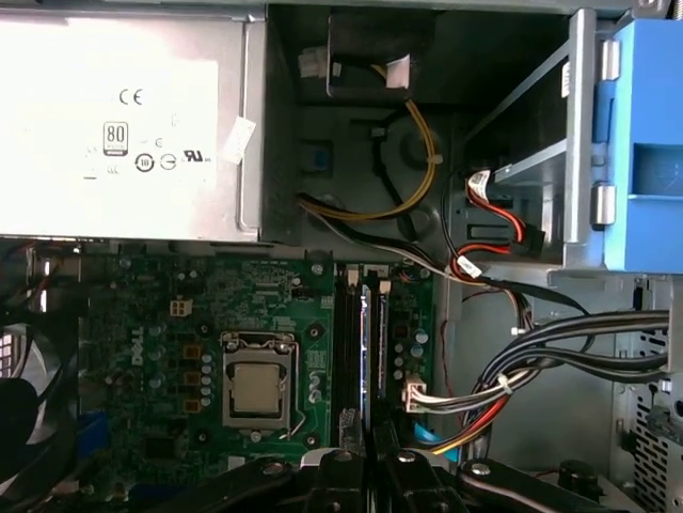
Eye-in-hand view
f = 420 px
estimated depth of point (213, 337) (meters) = 0.289
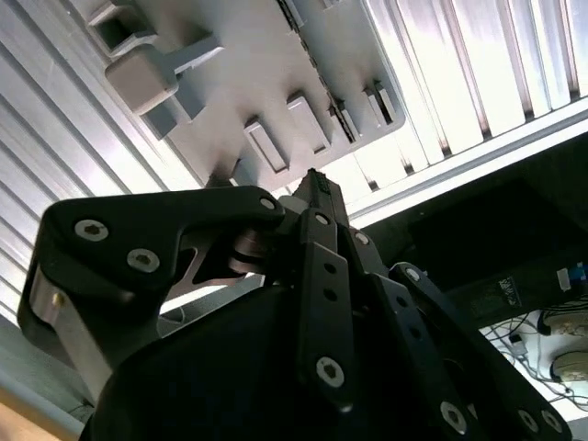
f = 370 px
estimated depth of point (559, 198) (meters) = 1.294
